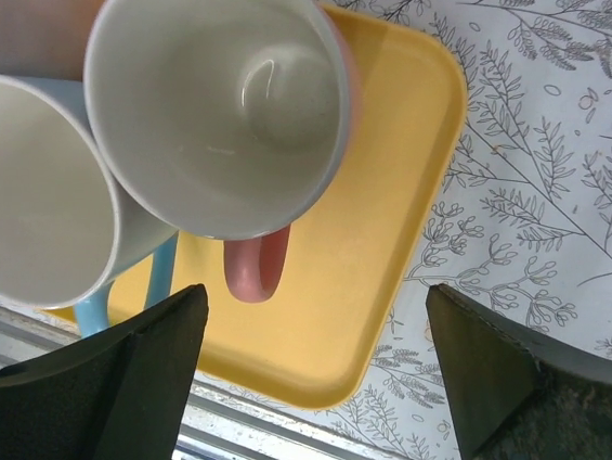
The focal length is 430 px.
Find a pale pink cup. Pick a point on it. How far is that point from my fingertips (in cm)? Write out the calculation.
Where the fingertips would meet: at (317, 294), depth ≈ 14.9 cm
Pale pink cup: at (222, 85), depth ≈ 18.5 cm
Ahead = object depth - fingertip depth = 18.5 - 14.9 = 3.6 cm
Right of the fingertips ≈ -4.2 cm
Down from the fingertips ≈ -8.7 cm
Straight-line distance = √(ahead² + right² + down²) = √(3.6² + (-4.2)² + (-8.7)²) = 10.3 cm
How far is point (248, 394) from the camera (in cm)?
28.5
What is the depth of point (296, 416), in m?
0.284
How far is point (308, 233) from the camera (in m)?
0.239
